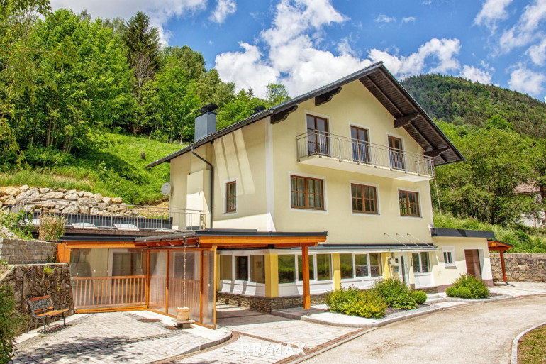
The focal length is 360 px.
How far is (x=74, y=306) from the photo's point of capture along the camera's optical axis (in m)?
11.7

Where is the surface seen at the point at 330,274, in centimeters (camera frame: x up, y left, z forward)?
(-371, -233, 1459)

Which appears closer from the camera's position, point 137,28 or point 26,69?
point 26,69

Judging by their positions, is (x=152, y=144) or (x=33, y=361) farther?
(x=152, y=144)

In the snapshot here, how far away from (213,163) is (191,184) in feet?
5.67

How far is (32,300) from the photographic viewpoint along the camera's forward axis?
8.73 metres

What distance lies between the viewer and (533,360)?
6820mm

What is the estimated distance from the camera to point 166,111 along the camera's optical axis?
42094mm

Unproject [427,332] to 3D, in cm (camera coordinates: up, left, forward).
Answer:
(-395, -405, 953)

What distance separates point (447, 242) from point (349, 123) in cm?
879

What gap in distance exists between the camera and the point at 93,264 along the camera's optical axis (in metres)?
13.7

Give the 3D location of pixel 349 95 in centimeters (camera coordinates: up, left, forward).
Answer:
(412, -367, 1728)

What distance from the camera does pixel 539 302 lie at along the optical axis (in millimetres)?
15047

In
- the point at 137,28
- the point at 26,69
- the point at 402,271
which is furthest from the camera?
the point at 137,28

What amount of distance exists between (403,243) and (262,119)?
9.26 metres

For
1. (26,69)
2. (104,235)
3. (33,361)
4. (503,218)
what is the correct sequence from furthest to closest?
1. (503,218)
2. (104,235)
3. (26,69)
4. (33,361)

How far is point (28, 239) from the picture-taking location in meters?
11.1

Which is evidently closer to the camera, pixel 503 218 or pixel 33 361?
pixel 33 361

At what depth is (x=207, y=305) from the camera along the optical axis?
970cm

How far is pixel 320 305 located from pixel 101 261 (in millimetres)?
8520

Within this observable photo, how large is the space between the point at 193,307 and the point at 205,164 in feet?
25.9

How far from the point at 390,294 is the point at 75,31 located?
88.6 feet

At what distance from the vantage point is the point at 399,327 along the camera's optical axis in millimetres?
10289
